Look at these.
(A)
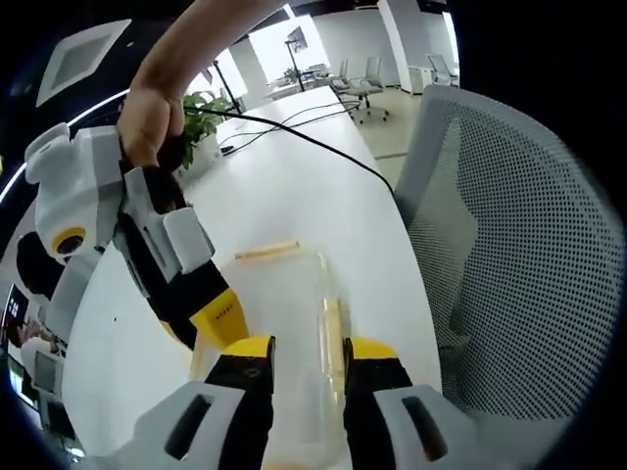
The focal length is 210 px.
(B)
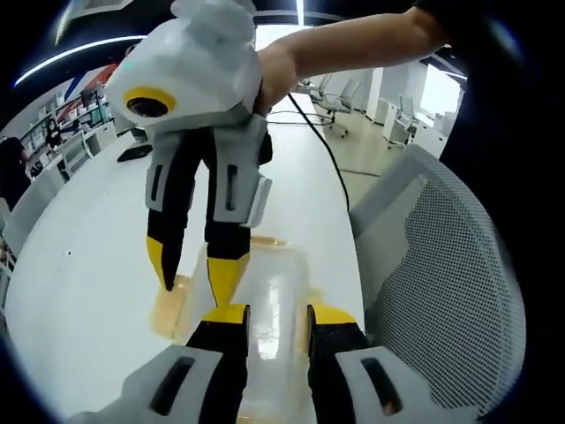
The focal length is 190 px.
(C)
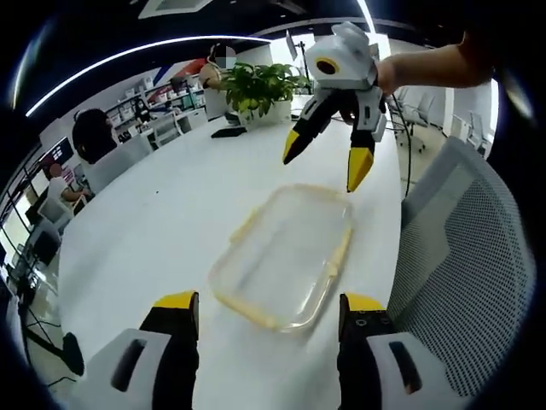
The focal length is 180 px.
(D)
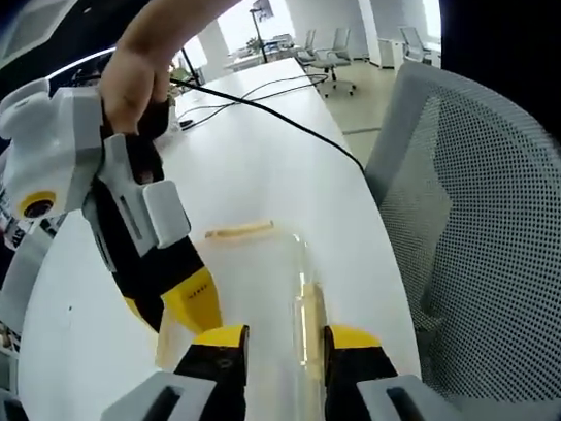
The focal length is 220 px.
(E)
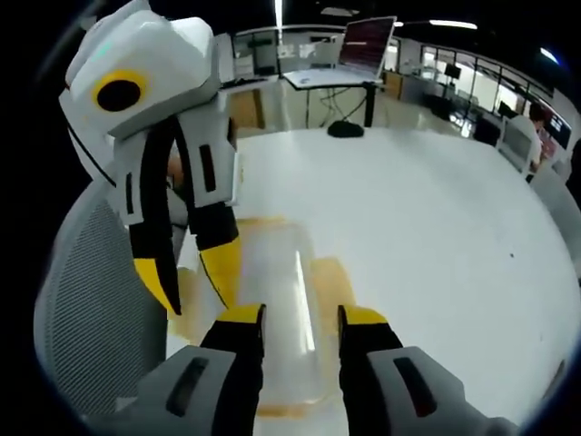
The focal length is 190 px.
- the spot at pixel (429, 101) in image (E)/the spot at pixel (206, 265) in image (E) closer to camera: the spot at pixel (206, 265) in image (E)
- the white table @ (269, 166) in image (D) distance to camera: 363 millimetres
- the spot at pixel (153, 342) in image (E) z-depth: 175 millimetres
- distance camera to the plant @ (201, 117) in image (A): 530 millimetres
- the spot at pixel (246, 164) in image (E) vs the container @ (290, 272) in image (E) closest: the container @ (290, 272) in image (E)
